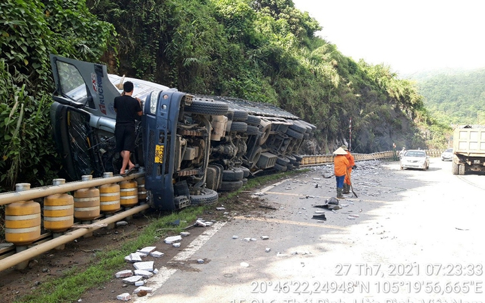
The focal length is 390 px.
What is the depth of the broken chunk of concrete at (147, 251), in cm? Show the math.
Opposite edges: (136, 252), (156, 246)
Actual size ≈ 24.5 cm
Size in pixels = √((156 − 136)² + (252 − 246)²) = 21 px
Depth = focal length × actual size ÷ size in pixels = 390 × 24.5 ÷ 21 = 455.0 cm
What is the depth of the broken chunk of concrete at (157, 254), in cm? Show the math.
Opposite edges: (150, 253), (163, 255)
Actual size ≈ 15.5 cm
Size in pixels = √((163 − 150)² + (255 − 253)²) = 13 px
Depth = focal length × actual size ÷ size in pixels = 390 × 15.5 ÷ 13 = 465.0 cm
